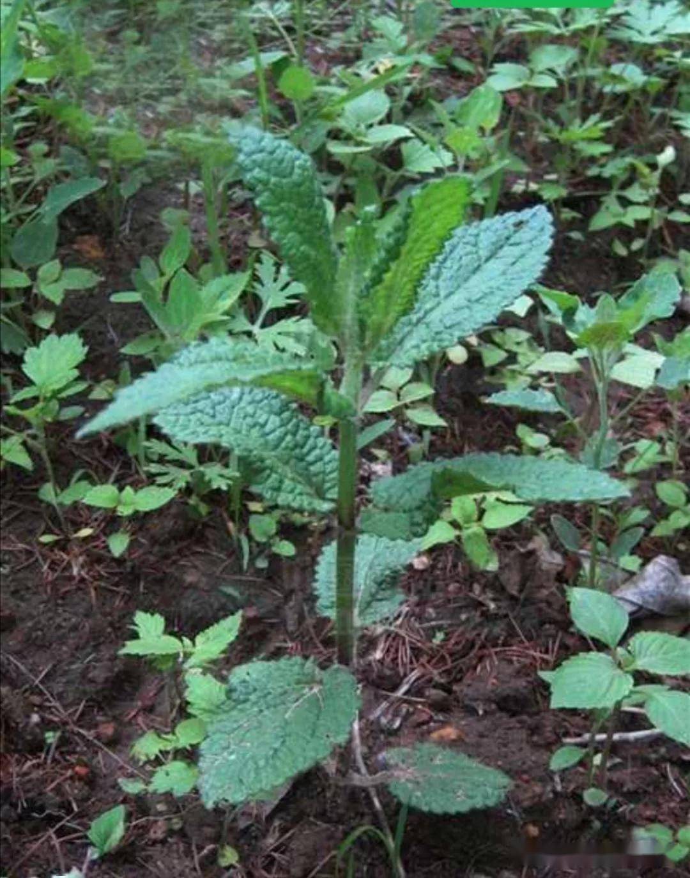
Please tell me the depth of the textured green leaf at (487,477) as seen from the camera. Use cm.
Roughly 87.2 centimeters.
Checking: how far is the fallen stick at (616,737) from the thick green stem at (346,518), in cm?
Roughly 24.6 centimeters.
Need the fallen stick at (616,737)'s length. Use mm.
Roughly 56 millimeters.
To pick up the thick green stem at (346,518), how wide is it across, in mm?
Roughly 8 millimeters.
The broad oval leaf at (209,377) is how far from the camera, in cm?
Roughly 80.6 centimeters.
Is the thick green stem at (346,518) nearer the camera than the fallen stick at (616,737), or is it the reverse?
The thick green stem.
